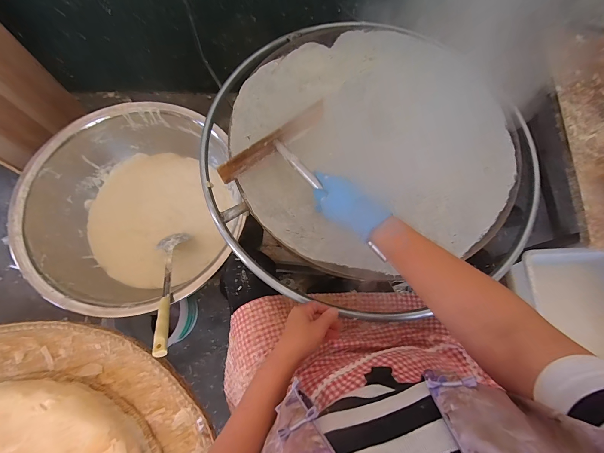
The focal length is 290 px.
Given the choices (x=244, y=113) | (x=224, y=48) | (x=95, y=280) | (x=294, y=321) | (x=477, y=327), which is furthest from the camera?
(x=224, y=48)

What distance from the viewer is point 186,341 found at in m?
0.973

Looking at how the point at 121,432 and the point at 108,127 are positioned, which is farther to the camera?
the point at 108,127

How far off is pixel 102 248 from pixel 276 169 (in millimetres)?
616

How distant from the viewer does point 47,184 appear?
0.745m

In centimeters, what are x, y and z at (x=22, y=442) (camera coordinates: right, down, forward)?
(-49.8, 38.5, 50.9)

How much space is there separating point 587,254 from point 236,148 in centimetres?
82.0

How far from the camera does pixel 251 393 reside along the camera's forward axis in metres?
0.367

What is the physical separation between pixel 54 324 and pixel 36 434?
18.8cm

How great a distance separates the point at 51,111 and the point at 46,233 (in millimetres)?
468

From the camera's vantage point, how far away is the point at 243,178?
0.542 m

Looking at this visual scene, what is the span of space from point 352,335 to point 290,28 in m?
1.028

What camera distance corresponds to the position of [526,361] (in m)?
0.281

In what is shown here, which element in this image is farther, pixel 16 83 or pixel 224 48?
pixel 224 48

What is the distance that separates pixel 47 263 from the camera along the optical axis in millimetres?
681

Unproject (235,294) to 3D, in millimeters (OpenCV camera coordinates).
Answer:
(-133, 135, 567)

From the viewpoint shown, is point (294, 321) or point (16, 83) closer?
point (294, 321)

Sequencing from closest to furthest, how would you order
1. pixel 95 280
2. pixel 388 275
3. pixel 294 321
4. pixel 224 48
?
pixel 294 321
pixel 388 275
pixel 95 280
pixel 224 48

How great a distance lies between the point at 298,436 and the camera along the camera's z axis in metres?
0.251

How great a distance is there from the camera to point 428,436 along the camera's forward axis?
8.98 inches

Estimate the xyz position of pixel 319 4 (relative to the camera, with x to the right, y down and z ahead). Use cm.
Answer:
(5.7, -73.2, 94.0)

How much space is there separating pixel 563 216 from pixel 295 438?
0.922 metres

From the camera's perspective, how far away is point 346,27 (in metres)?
0.684
